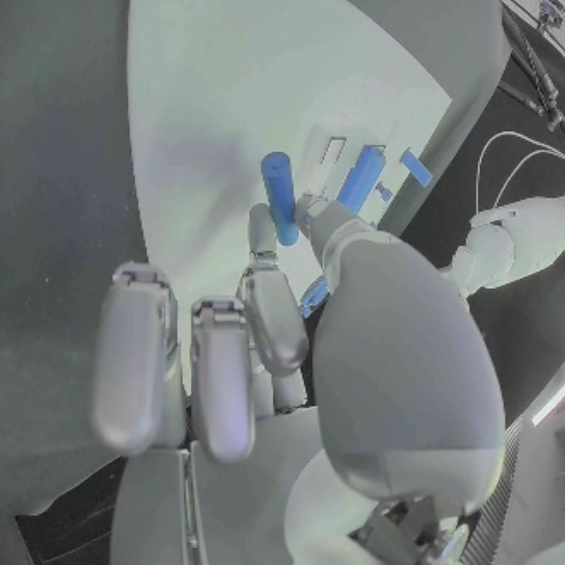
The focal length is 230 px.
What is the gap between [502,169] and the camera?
0.432 meters

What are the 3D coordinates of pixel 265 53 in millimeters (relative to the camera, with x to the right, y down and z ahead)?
(-10, -82, 84)

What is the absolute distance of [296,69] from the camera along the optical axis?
98mm

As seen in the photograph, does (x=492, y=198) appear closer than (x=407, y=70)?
No

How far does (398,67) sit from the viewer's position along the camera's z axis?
0.446 ft

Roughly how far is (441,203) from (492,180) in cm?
17.6

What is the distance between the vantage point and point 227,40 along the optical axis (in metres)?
0.071

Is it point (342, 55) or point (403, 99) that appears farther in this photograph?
point (403, 99)

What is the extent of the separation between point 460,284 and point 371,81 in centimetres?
32.4

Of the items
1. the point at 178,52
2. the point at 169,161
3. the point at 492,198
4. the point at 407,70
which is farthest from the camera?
the point at 492,198

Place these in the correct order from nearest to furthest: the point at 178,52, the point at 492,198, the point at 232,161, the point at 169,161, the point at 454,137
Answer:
the point at 178,52 < the point at 169,161 < the point at 232,161 < the point at 454,137 < the point at 492,198

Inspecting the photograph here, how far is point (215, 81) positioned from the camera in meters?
0.081

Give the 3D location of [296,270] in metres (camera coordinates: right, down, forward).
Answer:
(0.017, -0.012, 0.282)

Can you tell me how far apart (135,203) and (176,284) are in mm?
63

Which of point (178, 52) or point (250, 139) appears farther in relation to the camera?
point (250, 139)

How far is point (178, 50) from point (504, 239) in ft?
1.503

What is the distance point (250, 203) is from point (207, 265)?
0.048m

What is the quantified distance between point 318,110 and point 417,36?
11.0cm

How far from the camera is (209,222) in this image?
0.447ft

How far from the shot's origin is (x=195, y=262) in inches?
5.96

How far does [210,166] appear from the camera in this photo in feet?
0.360

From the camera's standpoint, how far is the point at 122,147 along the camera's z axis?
77 millimetres

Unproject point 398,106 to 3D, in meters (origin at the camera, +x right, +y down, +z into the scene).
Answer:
(0.107, -0.134, 0.174)
